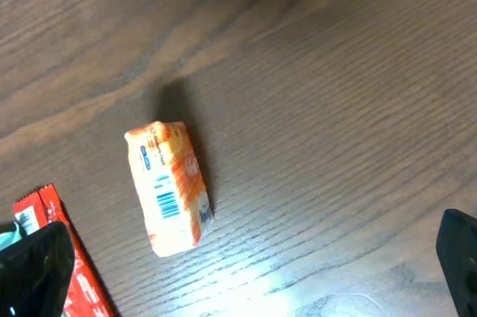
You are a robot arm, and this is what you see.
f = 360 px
[INFO] the small orange tissue pack located at <169, 183> max extent (centimetres): 7.4
